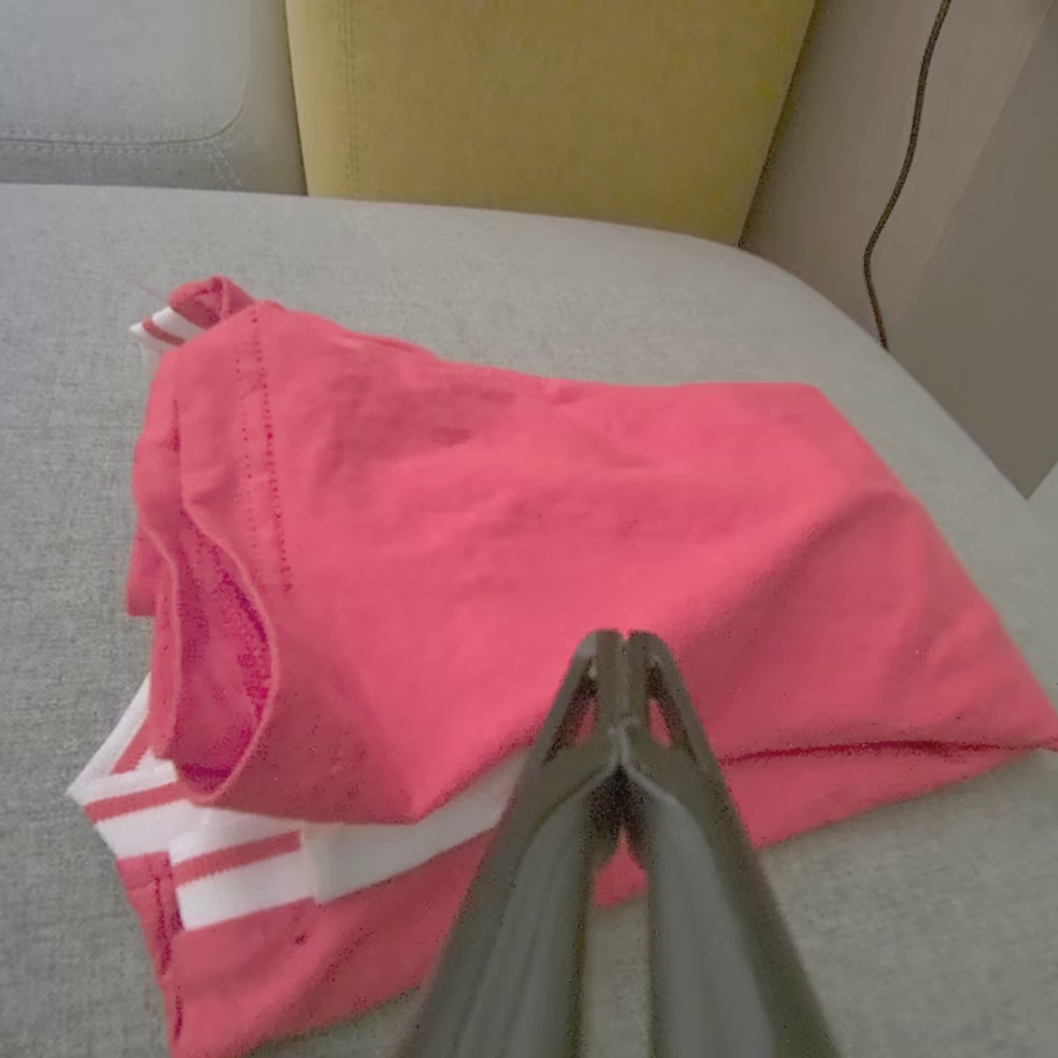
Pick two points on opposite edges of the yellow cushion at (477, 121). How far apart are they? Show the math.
True size ~ 30.8 cm
Endpoints: (299, 121), (776, 121)
Apparent size = 776 - 299 = 477 px
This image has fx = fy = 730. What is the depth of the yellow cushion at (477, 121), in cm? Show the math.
Depth = focal length * true size / apparent size = 730 * 30.8 / 477 = 47.1 cm
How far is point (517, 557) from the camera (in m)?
0.168
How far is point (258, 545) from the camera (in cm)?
15.1
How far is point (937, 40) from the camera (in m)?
0.368
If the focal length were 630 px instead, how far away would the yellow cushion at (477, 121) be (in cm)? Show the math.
Depth = focal length * true size / apparent size = 630 * 30.8 / 477 = 40.7 cm
